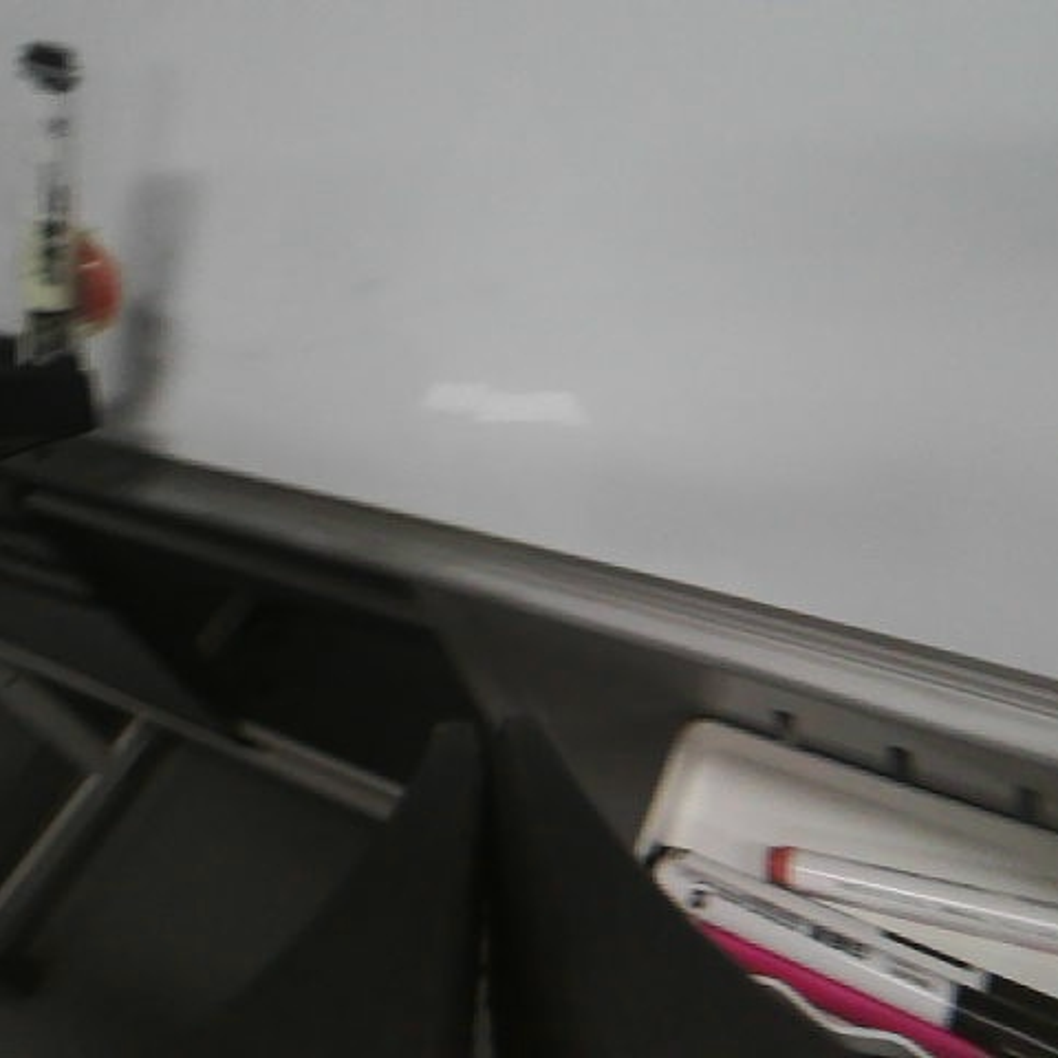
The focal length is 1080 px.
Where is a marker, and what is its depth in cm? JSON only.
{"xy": [999, 1015], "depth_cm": 33.4}
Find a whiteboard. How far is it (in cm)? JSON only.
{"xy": [792, 303], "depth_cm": 26.4}
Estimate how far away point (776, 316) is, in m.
0.266
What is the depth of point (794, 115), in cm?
25.9
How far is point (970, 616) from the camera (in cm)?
25.0
